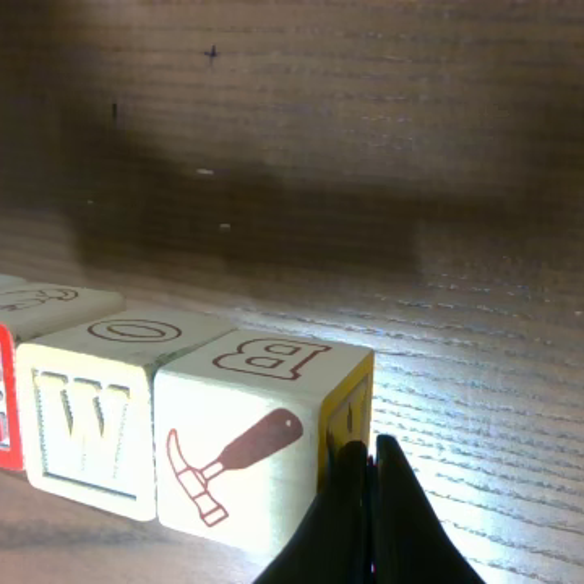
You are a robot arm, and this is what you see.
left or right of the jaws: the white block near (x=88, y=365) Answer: Left
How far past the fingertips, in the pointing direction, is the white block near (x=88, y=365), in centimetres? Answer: 0.7 centimetres
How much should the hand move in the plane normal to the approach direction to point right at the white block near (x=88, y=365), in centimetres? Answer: Left: 4.7 centimetres / up: 2.0 centimetres
